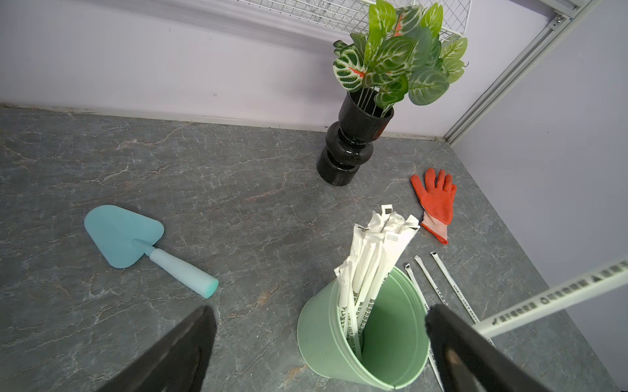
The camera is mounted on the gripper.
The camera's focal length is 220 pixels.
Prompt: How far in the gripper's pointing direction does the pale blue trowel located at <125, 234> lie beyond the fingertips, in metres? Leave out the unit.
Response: 0.195

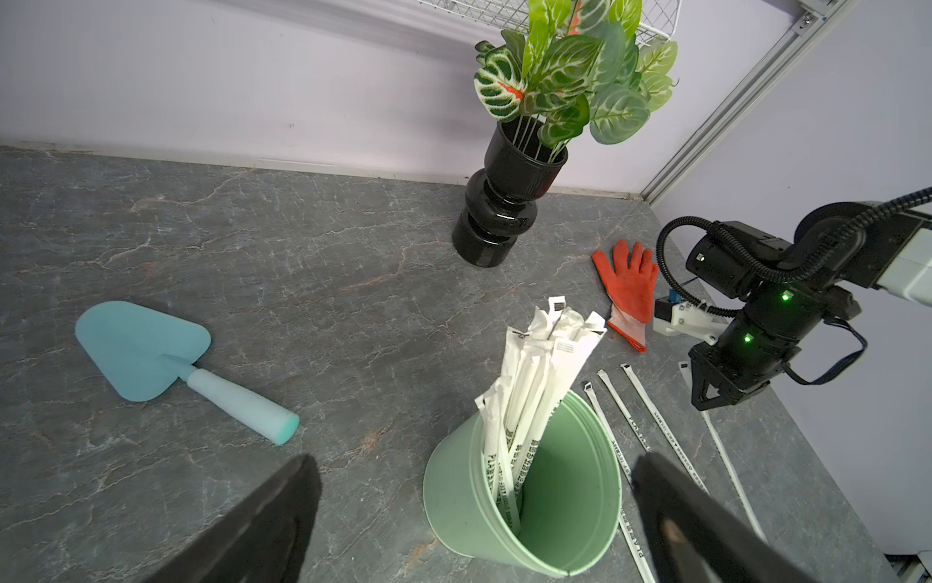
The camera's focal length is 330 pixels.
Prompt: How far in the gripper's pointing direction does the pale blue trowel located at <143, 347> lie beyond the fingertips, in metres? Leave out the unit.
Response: 0.178

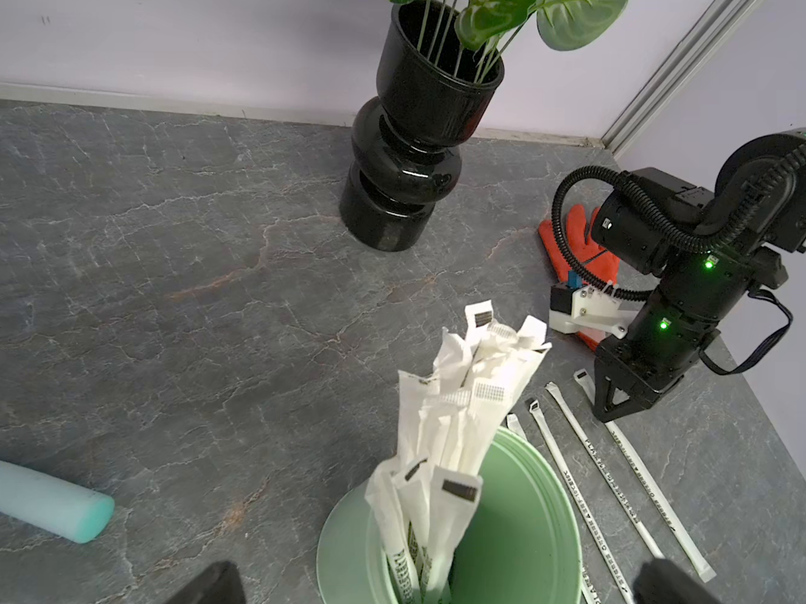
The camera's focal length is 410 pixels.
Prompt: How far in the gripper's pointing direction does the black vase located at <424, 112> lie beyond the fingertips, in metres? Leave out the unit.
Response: 0.279

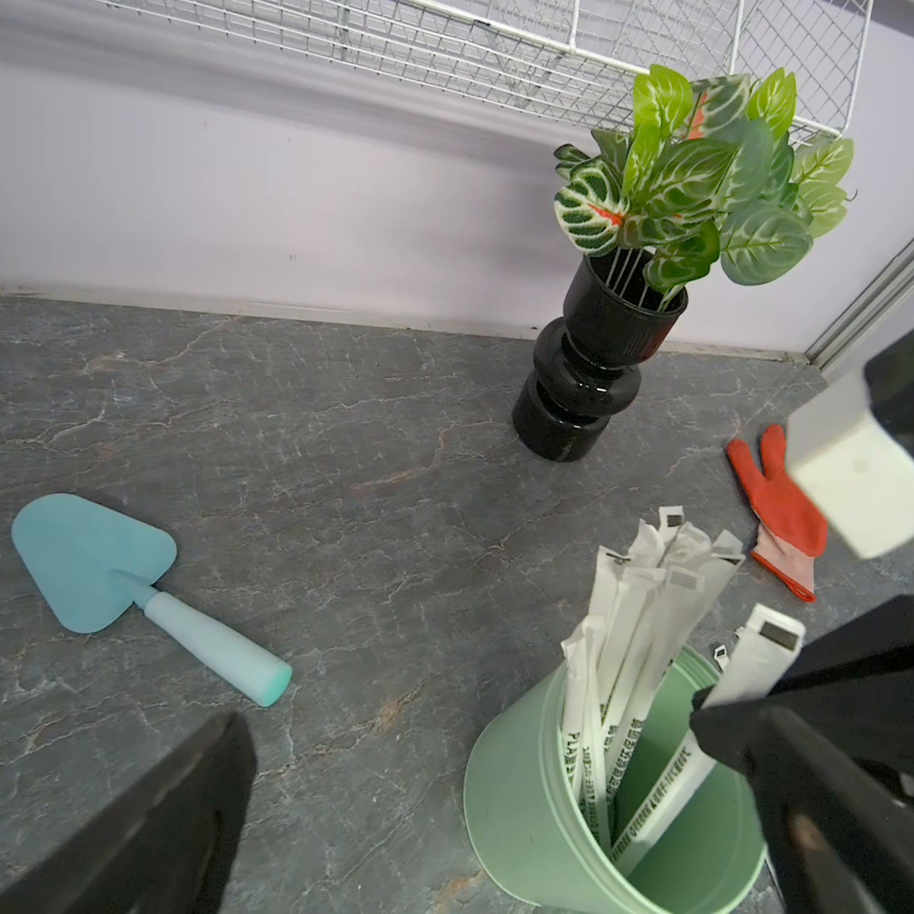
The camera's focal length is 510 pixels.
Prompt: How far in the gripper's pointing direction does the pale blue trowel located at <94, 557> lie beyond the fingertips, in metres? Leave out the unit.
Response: 0.209

